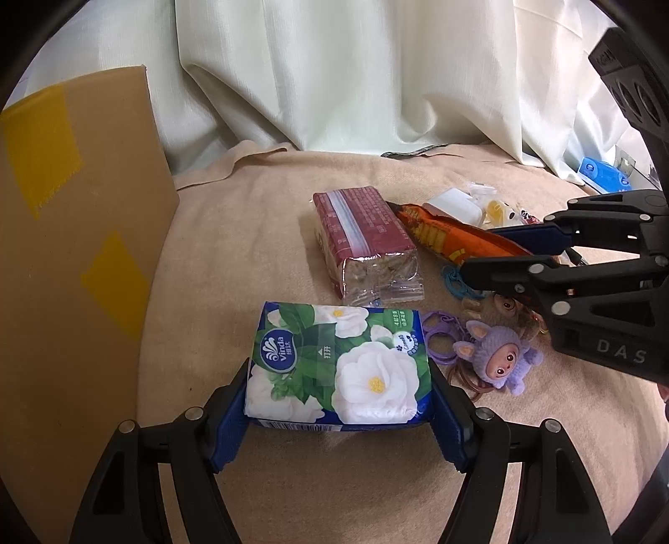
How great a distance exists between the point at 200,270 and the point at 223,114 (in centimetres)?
19.8

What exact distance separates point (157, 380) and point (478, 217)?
0.780 ft

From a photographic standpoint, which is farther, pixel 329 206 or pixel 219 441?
pixel 329 206

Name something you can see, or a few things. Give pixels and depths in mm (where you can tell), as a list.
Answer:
- beige cloth (259, 234): 186 mm
- red biscuit packet (363, 238): 128 mm
- purple plush doll (499, 356): 98 mm
- floral tissue pack (338, 364): 94 mm
- cardboard box (75, 268)

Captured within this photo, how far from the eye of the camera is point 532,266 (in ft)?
0.29

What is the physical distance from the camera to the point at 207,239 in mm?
185

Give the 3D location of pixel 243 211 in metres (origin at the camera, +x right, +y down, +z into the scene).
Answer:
(-0.084, -0.070, 0.207)

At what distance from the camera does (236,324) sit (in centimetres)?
13.8

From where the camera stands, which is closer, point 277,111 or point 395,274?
point 395,274

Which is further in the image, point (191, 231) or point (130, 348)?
point (191, 231)

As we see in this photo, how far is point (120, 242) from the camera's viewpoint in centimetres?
11.6

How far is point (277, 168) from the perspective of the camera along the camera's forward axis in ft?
0.82

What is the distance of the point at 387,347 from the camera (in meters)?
0.10

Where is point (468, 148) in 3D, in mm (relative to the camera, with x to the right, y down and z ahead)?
(185, -204, 294)

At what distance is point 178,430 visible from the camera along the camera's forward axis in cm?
6.1

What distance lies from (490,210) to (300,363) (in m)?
0.17

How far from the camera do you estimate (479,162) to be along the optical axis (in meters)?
0.28

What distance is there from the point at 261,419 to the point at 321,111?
0.31 m
